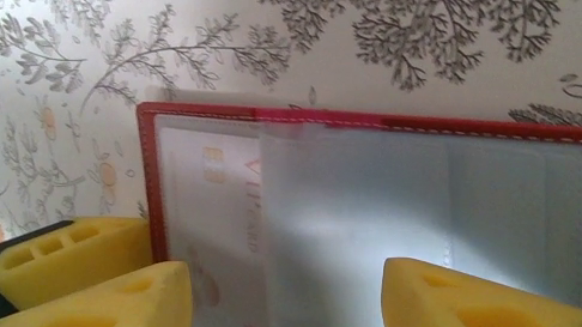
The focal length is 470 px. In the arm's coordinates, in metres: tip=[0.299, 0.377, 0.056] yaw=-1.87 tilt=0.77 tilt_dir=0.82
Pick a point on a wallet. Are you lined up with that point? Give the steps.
Wallet: at (284, 207)
Going straight down, the gripper lands at: (374, 228)
Error right in the picture ~ -0.029 m
Error up in the picture ~ -0.001 m
Picture right, in the arm's axes = (cos(yaw), sin(yaw)) = (cos(-1.87), sin(-1.87)) = (-0.295, -0.956)
Picture up, in the arm's axes = (-sin(yaw), cos(yaw)) = (0.956, -0.295)
Move = error right * picture right + error up * picture up = -0.029 * (-0.295, -0.956) + (-0.001) * (0.956, -0.295) = (0.008, 0.028) m
Goal = tip + move = (0.299, 0.377) + (0.008, 0.028) = (0.307, 0.405) m
Length of the move = sqrt(0.008**2 + 0.028**2) = 0.029 m
Lined up (within 0.02 m)? 0.029 >= 0.02, so no
